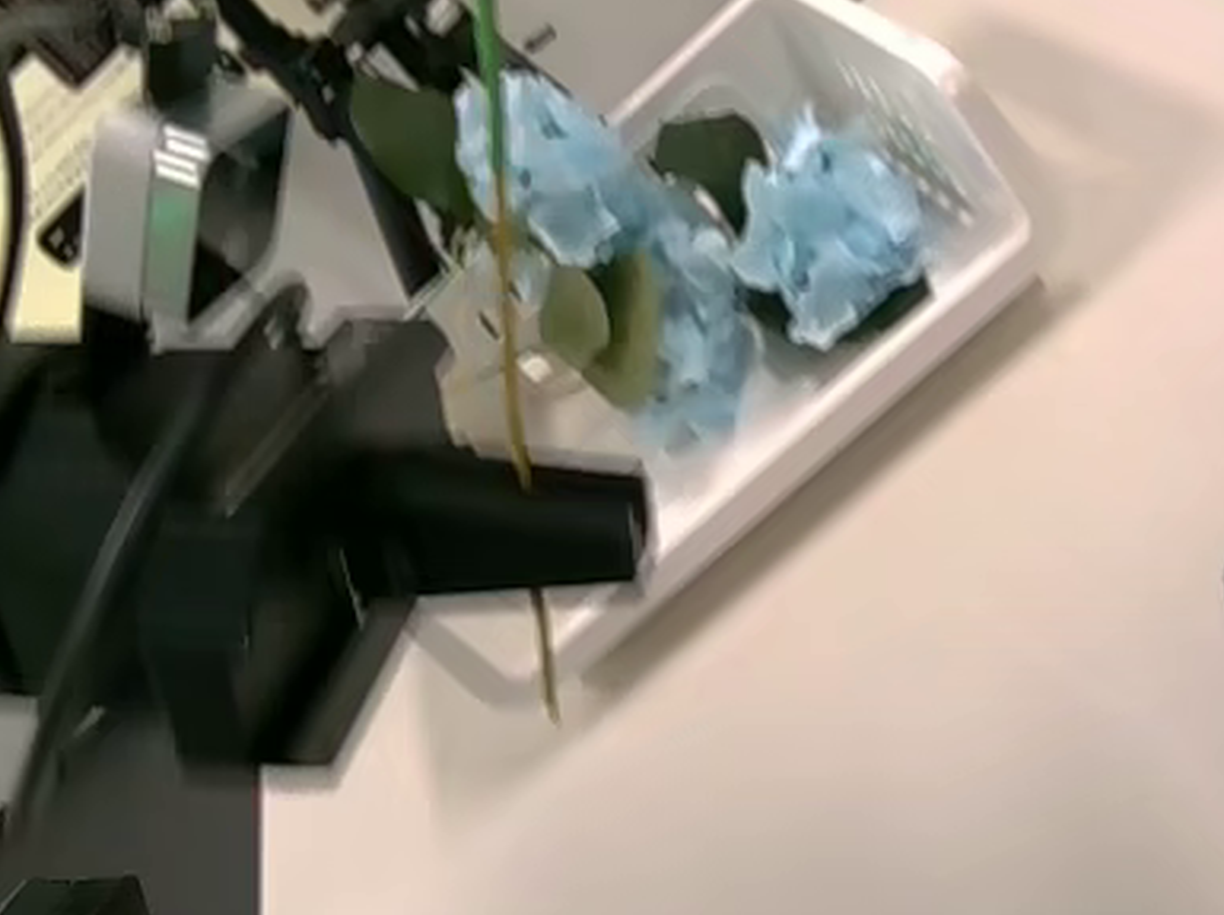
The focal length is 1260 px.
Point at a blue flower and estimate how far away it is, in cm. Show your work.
Location: (828, 223)
Edges: (770, 169), (884, 297)
Span in the image = √((884 − 770)² + (297 − 169)²) = 171 px
Real span ≈ 9.0 cm
Distance = focal length × real span / span in the image = 1260 × 9.0 / 171 = 66.3 cm
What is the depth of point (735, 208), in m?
0.706
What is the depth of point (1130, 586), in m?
0.463
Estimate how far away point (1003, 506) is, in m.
0.528
